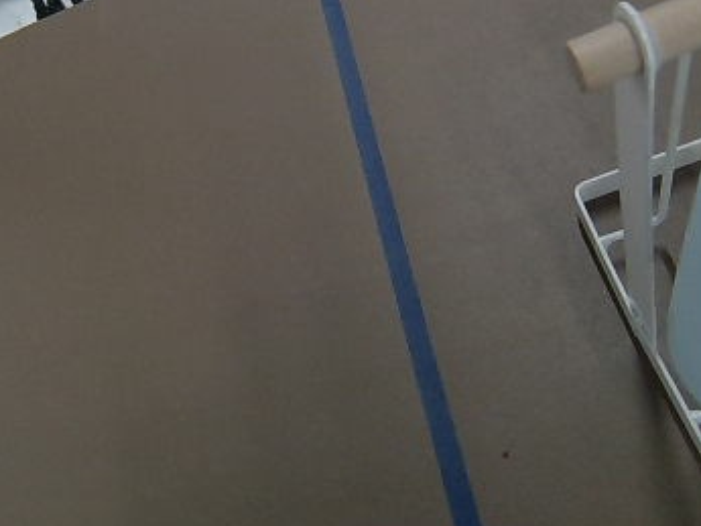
- distance from camera to pixel x=456, y=441: 37.9 cm
- pixel x=222, y=49 vs pixel x=187, y=421 closest: Pixel x=187, y=421
- range to pixel x=291, y=468: 39.2 cm
- estimated depth of pixel x=181, y=386: 42.4 cm
- est. distance pixel x=82, y=435 to pixel x=181, y=386: 5.3 cm
- pixel x=456, y=441 → pixel x=291, y=468 length: 6.9 cm
